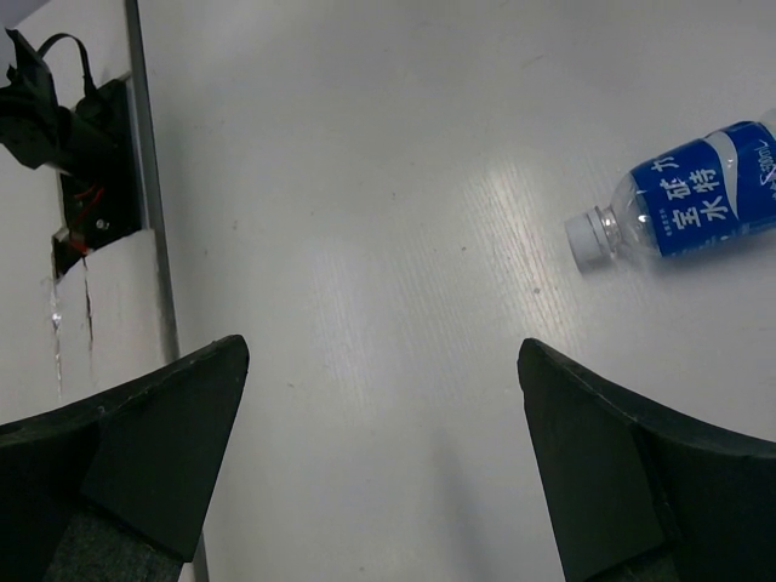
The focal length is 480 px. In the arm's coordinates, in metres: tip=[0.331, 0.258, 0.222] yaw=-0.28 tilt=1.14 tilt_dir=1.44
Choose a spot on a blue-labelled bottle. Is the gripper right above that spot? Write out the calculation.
Blue-labelled bottle: at (701, 194)
Going straight down, the gripper lands at: (485, 381)
Offset right in the picture ≈ 0.133 m
Offset up in the picture ≈ 0.095 m
Picture right, in the arm's axes = (cos(yaw), sin(yaw)) = (cos(-0.28), sin(-0.28)) = (0.961, -0.276)
Picture up, in the arm's axes = (-sin(yaw), cos(yaw)) = (0.276, 0.961)
Move = offset right × picture right + offset up × picture up = 0.133 × (0.961, -0.276) + 0.095 × (0.276, 0.961) = (0.154, 0.055) m
Target = tip + move = (0.331, 0.258) + (0.154, 0.055) = (0.485, 0.313) m
Distance to move = √(0.154² + 0.055²) = 0.164 m
Lined up (within 0.02 m)? 0.164 ≥ 0.02, so no
